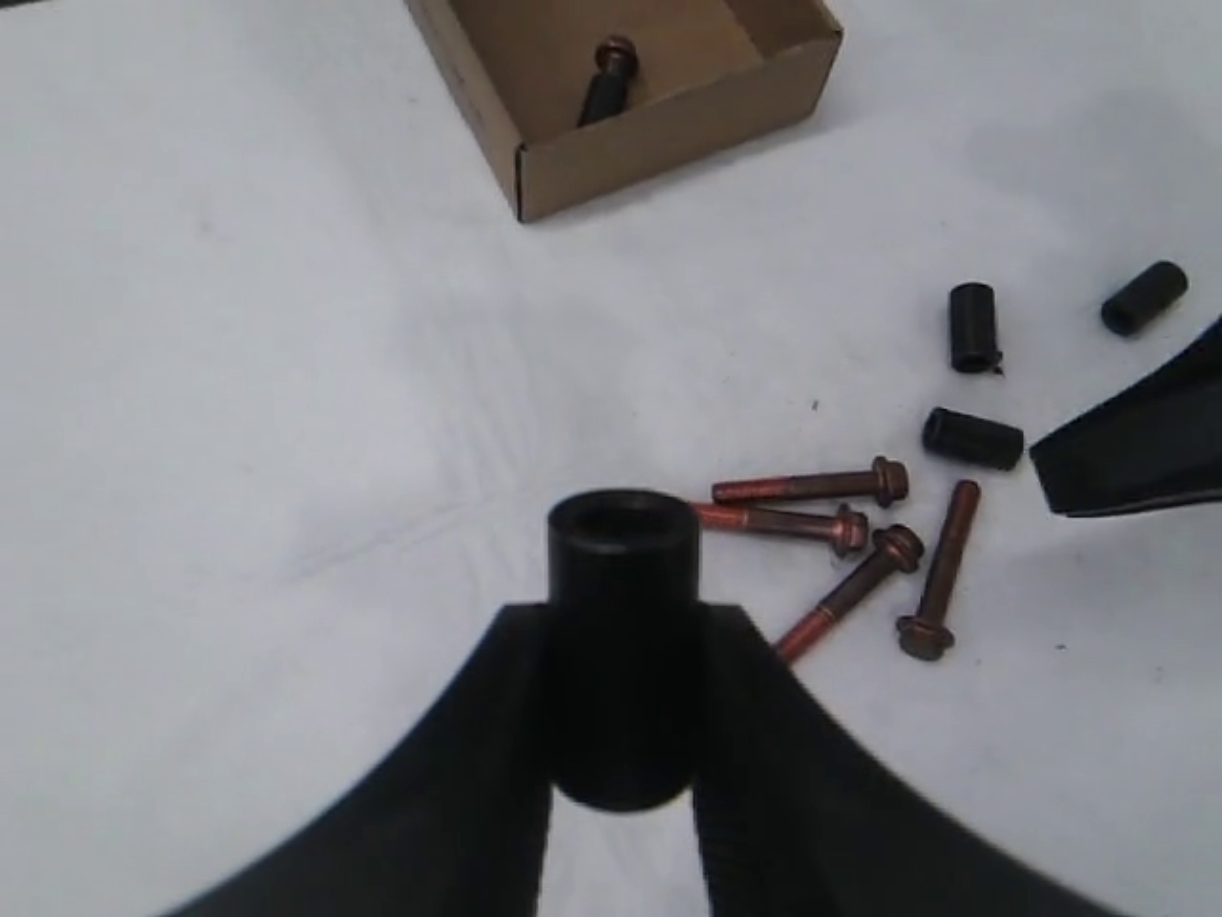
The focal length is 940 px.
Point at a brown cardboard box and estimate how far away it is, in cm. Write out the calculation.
Position in the image: (745, 81)
Opposite edges: (463, 110), (810, 110)
Size in pixels = 810 - 463 = 347 px
Physical size: about 15.0 cm
Depth = focal length * physical size / size in pixels = 940 * 15.0 / 347 = 40.6 cm
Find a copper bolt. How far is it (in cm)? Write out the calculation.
Position in the image: (898, 545)
Opposite edges: (781, 638), (916, 535)
Size in pixels = sqrt((916 - 781)^2 + (638 - 535)^2) = 170 px
Physical size: about 6.1 cm
Depth = focal length * physical size / size in pixels = 940 * 6.1 / 170 = 33.7 cm
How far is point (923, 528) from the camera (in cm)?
35.4
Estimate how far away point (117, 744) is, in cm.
30.6
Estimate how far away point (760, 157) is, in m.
0.414
